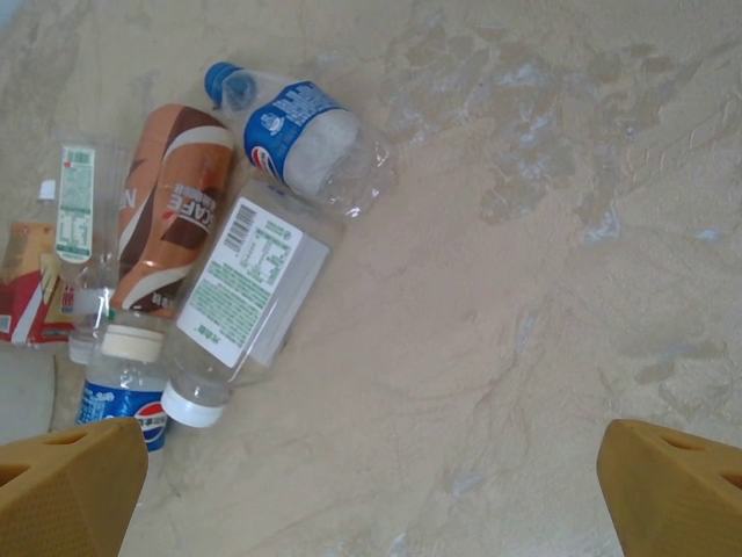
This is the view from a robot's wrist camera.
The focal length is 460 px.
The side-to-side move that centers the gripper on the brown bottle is 4.8 inches left.
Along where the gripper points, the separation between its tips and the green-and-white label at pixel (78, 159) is 9.1 inches.
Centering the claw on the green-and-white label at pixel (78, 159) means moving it 7.7 inches left and 0.2 inches up.
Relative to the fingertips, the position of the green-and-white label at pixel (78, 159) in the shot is higher.
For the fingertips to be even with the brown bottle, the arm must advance 8.1 inches.
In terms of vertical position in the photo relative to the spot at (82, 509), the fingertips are further up.
